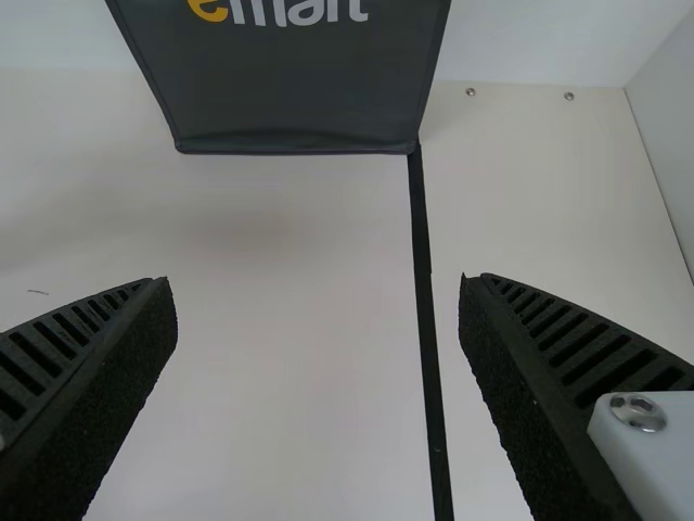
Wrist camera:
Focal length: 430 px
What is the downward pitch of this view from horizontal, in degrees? Approximately 66 degrees.
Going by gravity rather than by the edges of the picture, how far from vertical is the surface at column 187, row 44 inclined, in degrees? Approximately 2 degrees.
